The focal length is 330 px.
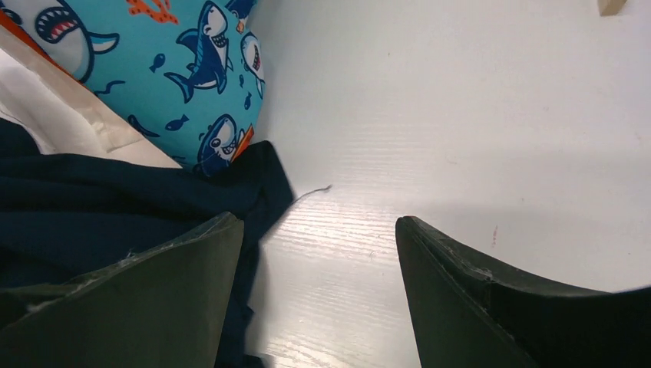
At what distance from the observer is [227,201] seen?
299mm

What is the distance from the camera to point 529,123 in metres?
0.268

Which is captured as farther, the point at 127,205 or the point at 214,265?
the point at 127,205

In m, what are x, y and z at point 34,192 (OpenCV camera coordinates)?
(-0.223, 0.007, 0.254)

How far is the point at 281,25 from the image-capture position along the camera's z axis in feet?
1.231

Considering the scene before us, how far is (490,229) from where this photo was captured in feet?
0.827

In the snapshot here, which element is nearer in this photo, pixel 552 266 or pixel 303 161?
pixel 552 266

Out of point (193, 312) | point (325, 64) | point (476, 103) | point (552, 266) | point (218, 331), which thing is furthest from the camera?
point (325, 64)

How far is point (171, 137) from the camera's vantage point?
24.9 centimetres

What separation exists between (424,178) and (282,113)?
0.506 feet

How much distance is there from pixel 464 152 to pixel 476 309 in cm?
22.6

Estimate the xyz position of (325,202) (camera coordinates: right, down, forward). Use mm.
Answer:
(3, 18, 295)

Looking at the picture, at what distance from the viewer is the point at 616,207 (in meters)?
0.234

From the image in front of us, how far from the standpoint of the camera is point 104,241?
0.268 meters

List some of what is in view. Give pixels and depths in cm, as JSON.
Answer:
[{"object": "white table", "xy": [460, 115], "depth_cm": 28.6}, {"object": "navy shorts", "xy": [115, 199], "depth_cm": 29.0}]

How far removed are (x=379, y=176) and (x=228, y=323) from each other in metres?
0.172

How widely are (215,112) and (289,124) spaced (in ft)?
0.288

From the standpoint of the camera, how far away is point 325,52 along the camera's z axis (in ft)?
1.136
